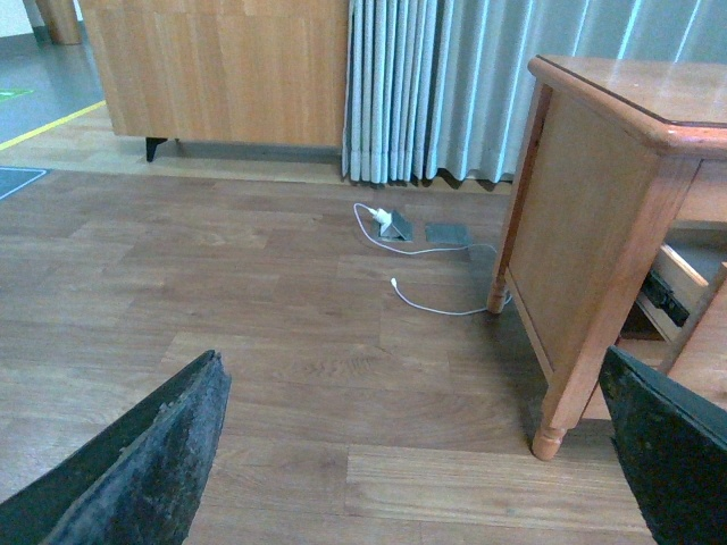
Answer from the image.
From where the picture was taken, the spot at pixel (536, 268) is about 75.3 cm away.
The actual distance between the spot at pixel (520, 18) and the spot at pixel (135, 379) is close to 136.7 cm.
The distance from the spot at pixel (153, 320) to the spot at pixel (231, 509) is 48.2 cm.
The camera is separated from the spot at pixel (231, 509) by 61.8 cm.
